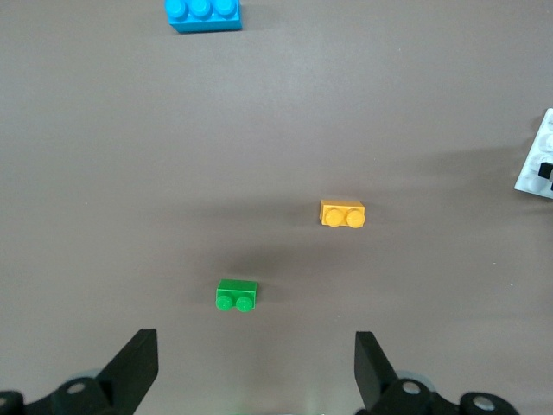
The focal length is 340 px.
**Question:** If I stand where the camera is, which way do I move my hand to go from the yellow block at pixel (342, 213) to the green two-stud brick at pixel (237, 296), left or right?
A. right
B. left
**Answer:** B.

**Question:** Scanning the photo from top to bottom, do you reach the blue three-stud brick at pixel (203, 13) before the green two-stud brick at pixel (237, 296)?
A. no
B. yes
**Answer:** B.

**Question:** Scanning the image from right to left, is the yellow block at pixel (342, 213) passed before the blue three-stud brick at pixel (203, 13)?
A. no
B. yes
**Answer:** B.

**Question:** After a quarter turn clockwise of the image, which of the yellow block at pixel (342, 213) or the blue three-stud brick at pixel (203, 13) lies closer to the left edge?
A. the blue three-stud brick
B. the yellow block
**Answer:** B.

